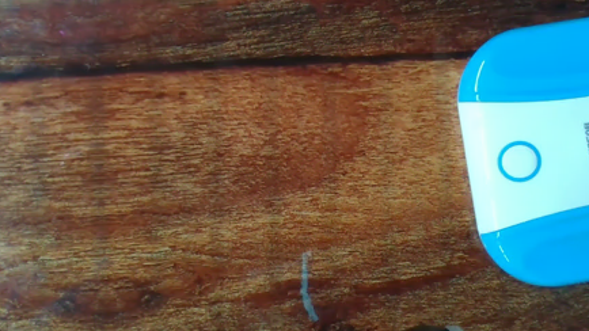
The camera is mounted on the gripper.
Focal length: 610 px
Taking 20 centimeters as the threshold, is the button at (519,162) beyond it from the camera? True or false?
true
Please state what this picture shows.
The picture shows part of a glossy blue and white object with rounded corners resting on a brown wooden surface.
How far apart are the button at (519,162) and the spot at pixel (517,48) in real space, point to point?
7.7 centimeters or so.
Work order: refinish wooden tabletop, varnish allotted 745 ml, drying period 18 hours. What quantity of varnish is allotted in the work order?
745 ml
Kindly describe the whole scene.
A brown wooden surface with visible grain fills most of the view, and a dark seam runs across its upper part. At the right edge, a glossy blue object with a white band and a blue ring marking is partly out of view. A short, pale streak is visible on the wood near the bottom of the scene.
